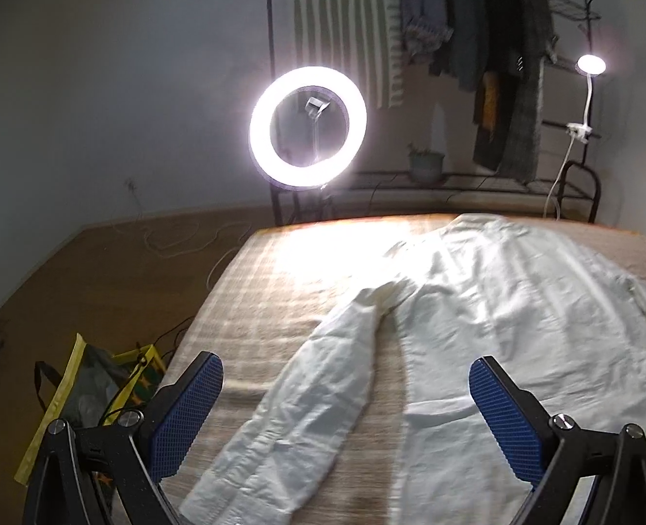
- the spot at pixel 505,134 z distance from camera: 35.6 in.
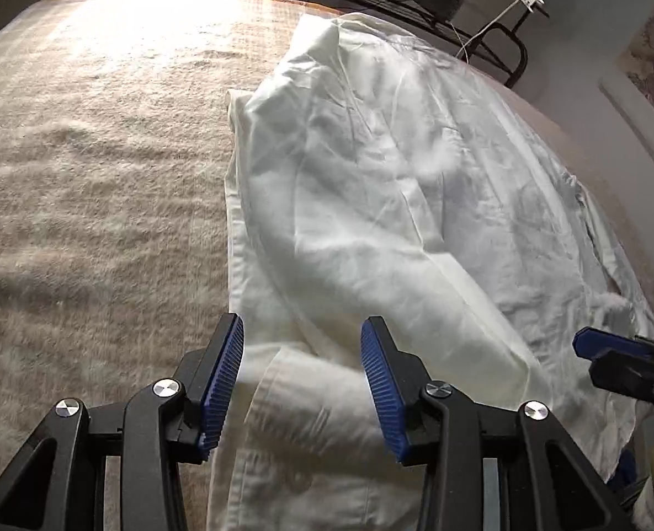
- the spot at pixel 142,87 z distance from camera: 8.1 in.
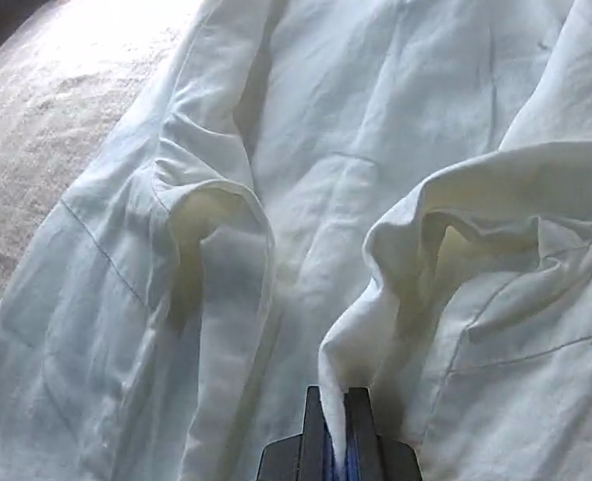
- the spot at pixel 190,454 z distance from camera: 4.9 in.
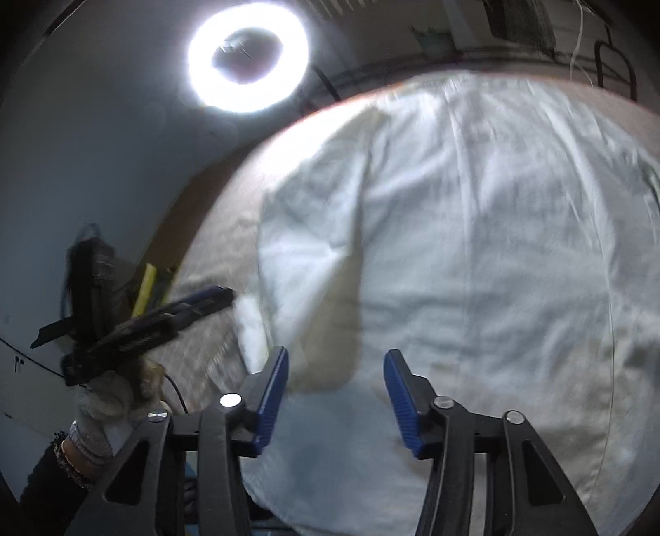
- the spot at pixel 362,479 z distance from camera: 5.1 in.
